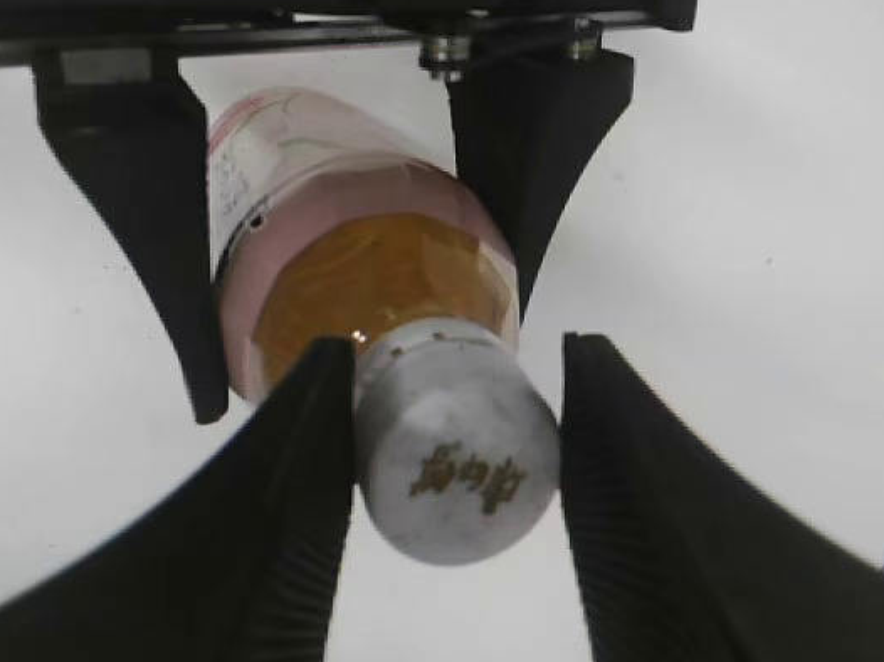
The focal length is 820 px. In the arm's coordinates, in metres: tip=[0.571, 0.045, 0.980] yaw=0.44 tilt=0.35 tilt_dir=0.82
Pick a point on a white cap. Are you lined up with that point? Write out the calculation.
White cap: pixel (457, 469)
Going straight down, the gripper lands at: (461, 402)
Gap right in the picture ≈ -0.004 m
Gap up in the picture ≈ -0.004 m
Picture right, in the arm's axes = (cos(yaw), sin(yaw)) = (cos(0.44), sin(0.44)) = (0.905, 0.426)
Picture up, in the arm's axes = (-sin(yaw), cos(yaw)) = (-0.426, 0.905)
Move = gap right · picture right + gap up · picture up = -0.004 · (0.905, 0.426) + (-0.004) · (-0.426, 0.905) = (-0.002, -0.005) m
New position = tip + move = (0.571, 0.045) + (-0.002, -0.005) = (0.569, 0.040) m
Distance to move = √((-0.002)² + (-0.005)²) = 0.005 m
Lined up (within 0.02 m)? 0.005 < 0.02, so yes
